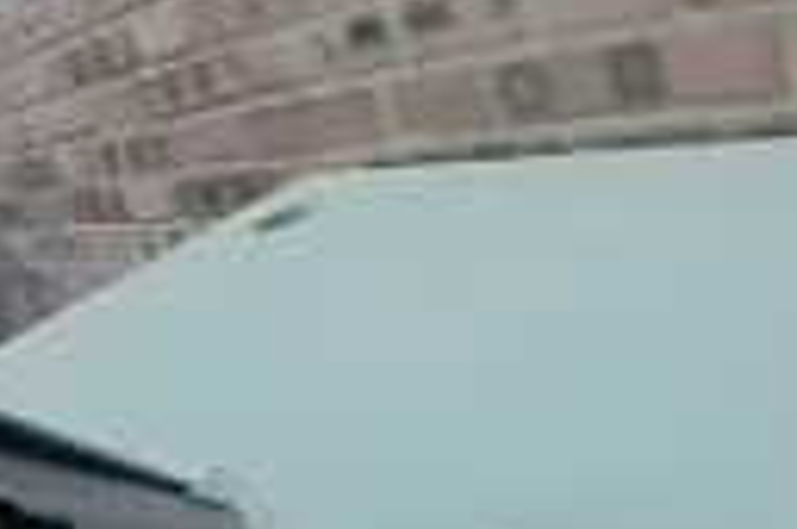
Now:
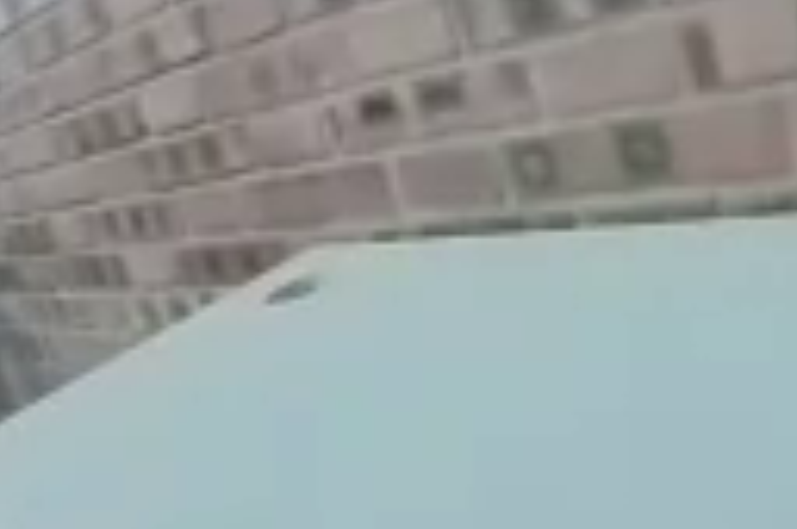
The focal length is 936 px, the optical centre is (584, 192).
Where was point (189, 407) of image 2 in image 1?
[167, 338]
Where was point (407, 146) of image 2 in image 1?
[397, 70]
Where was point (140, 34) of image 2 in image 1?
out of view
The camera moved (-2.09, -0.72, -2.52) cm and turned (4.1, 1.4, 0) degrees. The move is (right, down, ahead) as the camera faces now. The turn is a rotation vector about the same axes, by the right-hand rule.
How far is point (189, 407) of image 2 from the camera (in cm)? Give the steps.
Same point in image 1: (167, 338)
Lens distortion: too large to triangulate
Estimated depth ≈ 54.9 cm
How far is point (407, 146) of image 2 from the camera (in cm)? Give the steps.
Same point in image 1: (397, 70)
Lens distortion: small
Corrected for the turn = (397, 70) rotated by (-4.1, -1.4, 0) degrees = (374, 137)
Shift in x = 374 − 407 = -33 px
Pixels from centre = 374 − 584 = -210 px
Depth = (focal length × move right − pixels from centre × move ahead) ÷ shift = (936 × (-2.09) − (-210) × (-2.52)) ÷ (-33) = (-1956.24 − 529.2) ÷ (-33) = -2485.44 ÷ (-33) = 75.3 cm
